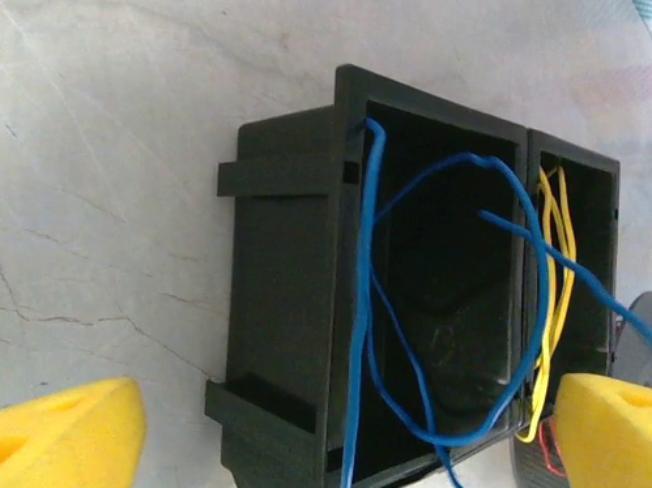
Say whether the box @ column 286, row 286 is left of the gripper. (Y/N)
Y.

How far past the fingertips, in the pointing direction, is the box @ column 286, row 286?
Around 3.5 inches.

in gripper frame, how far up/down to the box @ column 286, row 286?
1.4 inches down.

